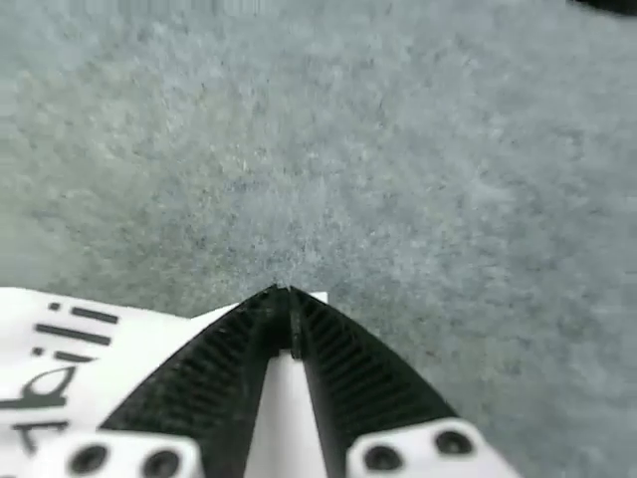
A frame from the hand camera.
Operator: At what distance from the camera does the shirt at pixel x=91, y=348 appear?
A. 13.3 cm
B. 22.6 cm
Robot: A
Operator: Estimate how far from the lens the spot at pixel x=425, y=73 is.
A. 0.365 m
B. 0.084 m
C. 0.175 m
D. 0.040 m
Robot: C
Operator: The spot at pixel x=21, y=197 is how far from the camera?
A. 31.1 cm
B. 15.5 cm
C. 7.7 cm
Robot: B
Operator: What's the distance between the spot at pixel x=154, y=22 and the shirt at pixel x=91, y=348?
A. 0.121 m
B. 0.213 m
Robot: A
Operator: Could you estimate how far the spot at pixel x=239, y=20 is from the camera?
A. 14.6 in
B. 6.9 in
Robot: B
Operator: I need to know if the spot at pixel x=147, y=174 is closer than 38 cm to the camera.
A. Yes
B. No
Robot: A
